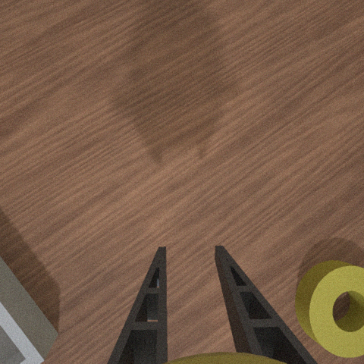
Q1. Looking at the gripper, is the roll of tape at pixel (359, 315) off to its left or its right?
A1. right

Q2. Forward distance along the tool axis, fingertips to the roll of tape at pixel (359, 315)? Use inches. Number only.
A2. 1.4

